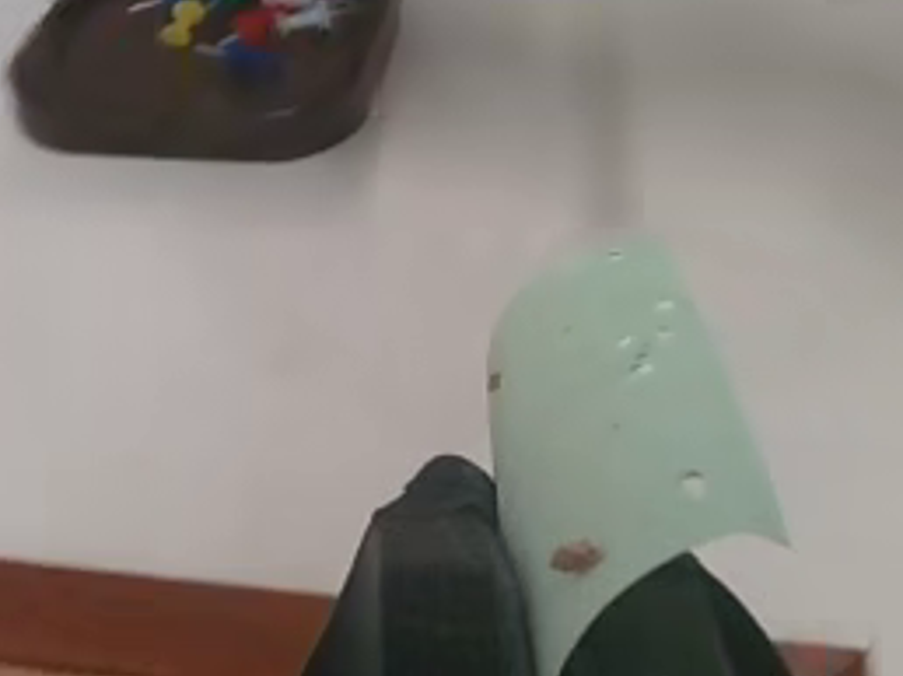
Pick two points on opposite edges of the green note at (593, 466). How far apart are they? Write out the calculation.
Physical size ≈ 1.6 cm
Edges: (499, 498), (745, 416)
Apparent size = √((745 − 499)² + (498 − 416)²) = 259 px
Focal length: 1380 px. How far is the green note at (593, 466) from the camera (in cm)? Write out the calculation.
Depth = focal length × physical size / apparent size = 1380 × 1.6 / 259 = 8.5 cm
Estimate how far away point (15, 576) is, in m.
0.219
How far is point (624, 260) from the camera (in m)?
0.110
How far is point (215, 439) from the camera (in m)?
0.255
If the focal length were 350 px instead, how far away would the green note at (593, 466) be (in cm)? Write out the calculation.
Depth = focal length × physical size / apparent size = 350 × 1.6 / 259 = 2.2 cm
